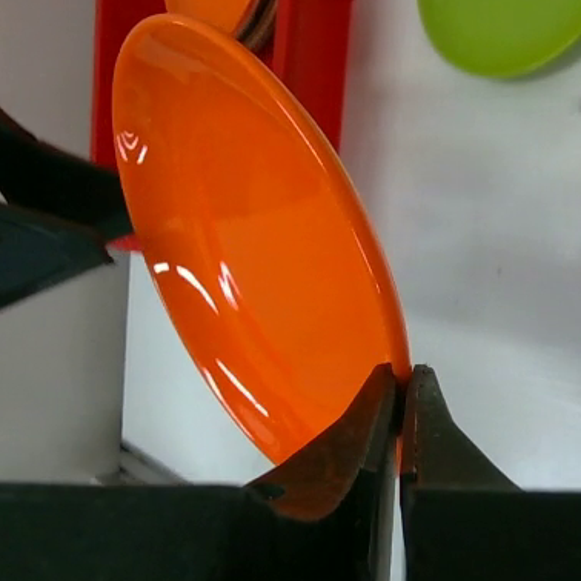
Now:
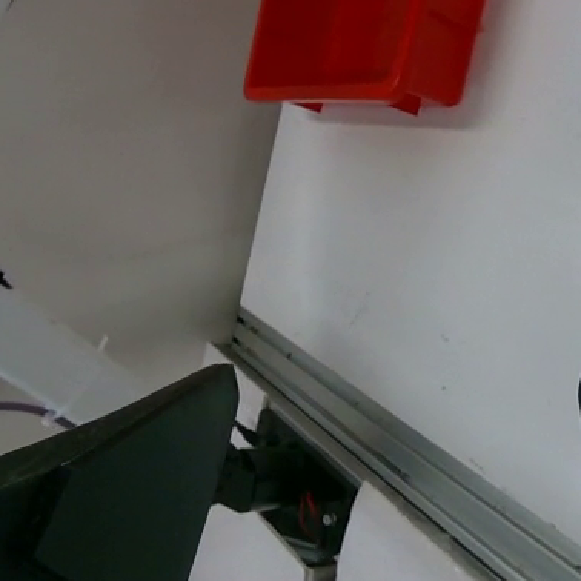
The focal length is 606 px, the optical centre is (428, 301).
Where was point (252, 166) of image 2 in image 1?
[108, 288]
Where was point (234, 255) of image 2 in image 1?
[104, 383]
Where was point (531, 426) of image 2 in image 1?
hidden
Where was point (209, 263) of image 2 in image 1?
[78, 398]
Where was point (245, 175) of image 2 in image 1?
[101, 299]
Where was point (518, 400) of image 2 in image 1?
hidden
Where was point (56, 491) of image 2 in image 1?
on the gripper
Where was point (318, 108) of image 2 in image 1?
hidden
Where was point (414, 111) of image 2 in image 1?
hidden
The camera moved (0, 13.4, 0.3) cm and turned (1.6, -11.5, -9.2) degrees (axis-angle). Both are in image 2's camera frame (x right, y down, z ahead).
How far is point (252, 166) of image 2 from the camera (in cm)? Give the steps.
Same point in image 1: (108, 288)
Lens distortion: small
Corrected for the turn = (108, 288) rotated by (-1.6, 11.5, 9.2) degrees = (254, 268)
Shift in y = 268 − 166 = 102 px
Pixels from centre = 268 − 301 = -33 px
Depth = (focal length × move down − pixels from centre × move ahead) ÷ shift = (606 × 13.4 − (-33) × 0.3) ÷ 102 = (8120.4 − (-9.9)) ÷ 102 = 8130.3 ÷ 102 = 79.7 cm
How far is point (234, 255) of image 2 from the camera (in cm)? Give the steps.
Same point in image 1: (104, 383)
Lens distortion: small
Corrected for the turn = (104, 383) rotated by (-1.6, 11.5, 9.2) degrees = (237, 353)
Shift in y = 353 − 255 = 98 px
Pixels from centre = 353 − 301 = 52 px
Depth = (focal length × move down − pixels from centre × move ahead) ÷ shift = (606 × 13.4 − 52 × 0.3) ÷ 98 = (8120.4 − 15.6) ÷ 98 = 8104.8 ÷ 98 = 82.7 cm
